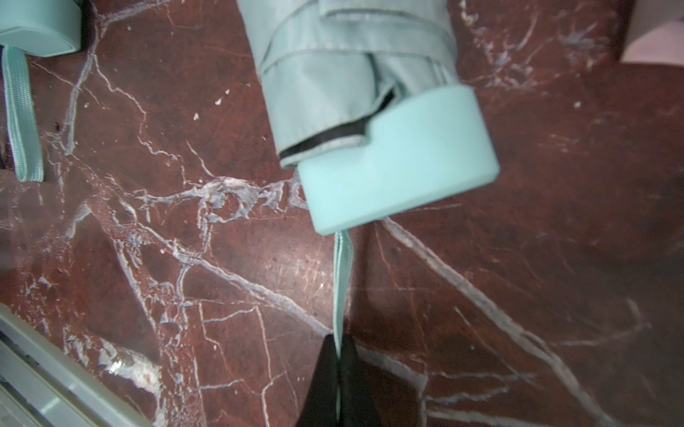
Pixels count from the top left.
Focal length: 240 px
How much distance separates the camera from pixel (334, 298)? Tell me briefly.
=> Looking through the camera, pixel (334, 298) is about 9.7 cm away.
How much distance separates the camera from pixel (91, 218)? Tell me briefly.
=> Looking through the camera, pixel (91, 218) is about 15.0 cm away.
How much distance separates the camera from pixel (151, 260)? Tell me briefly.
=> Looking through the camera, pixel (151, 260) is about 13.4 cm away.
